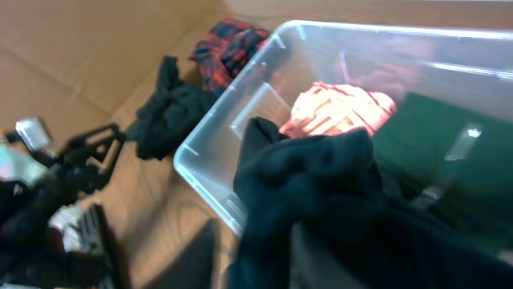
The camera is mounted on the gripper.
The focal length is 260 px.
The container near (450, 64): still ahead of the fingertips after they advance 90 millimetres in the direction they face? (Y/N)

Y

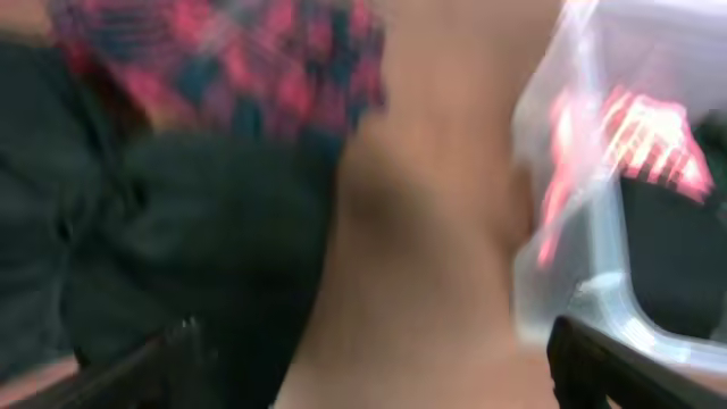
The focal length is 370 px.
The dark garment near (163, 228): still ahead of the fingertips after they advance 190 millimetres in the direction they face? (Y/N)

N

